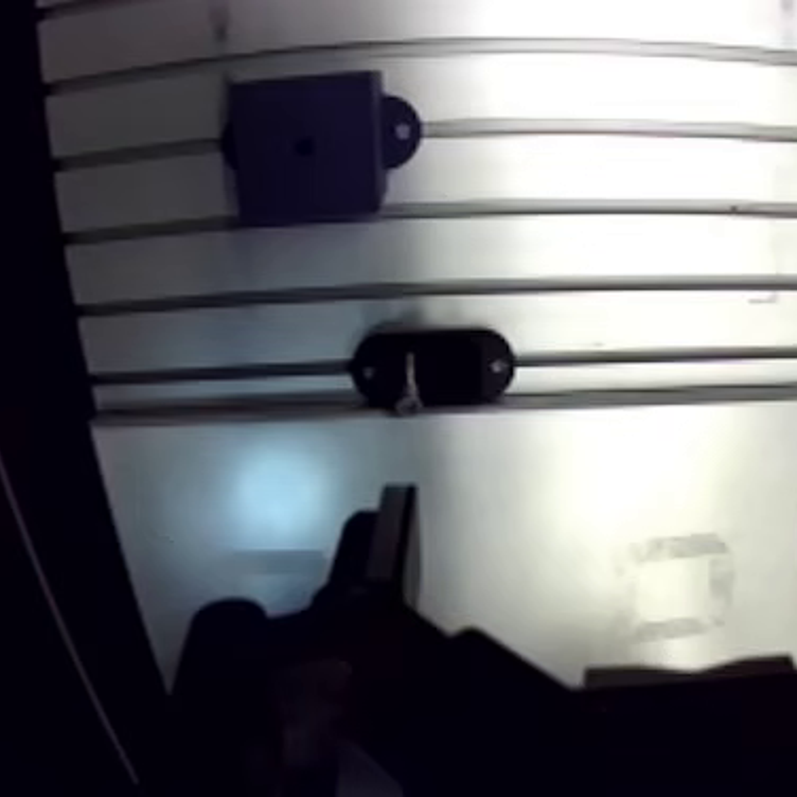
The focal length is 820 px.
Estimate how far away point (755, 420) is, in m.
0.542
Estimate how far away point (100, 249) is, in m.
0.480
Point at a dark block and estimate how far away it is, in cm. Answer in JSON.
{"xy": [270, 179], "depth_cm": 40.2}
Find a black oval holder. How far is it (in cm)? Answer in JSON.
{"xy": [448, 365], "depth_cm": 51.4}
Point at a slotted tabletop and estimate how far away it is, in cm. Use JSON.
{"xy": [749, 232], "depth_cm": 49.6}
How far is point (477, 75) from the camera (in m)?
0.450
